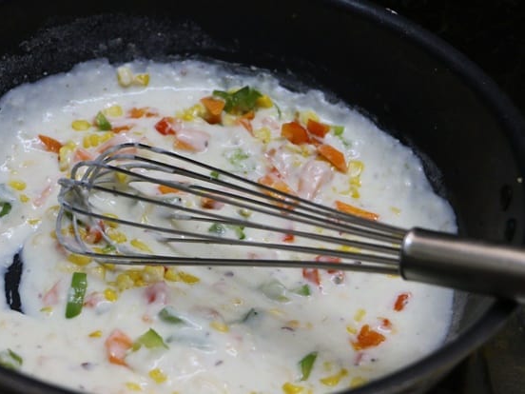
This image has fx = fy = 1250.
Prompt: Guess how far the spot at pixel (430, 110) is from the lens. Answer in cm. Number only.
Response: 53.7

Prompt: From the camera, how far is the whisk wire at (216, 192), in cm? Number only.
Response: 47.2

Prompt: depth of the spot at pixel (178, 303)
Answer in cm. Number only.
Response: 48.3

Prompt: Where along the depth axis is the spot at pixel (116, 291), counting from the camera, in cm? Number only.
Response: 48.6

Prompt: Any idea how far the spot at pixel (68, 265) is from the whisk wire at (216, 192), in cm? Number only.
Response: 6.9

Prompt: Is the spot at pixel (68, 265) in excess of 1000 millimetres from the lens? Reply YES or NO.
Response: NO.

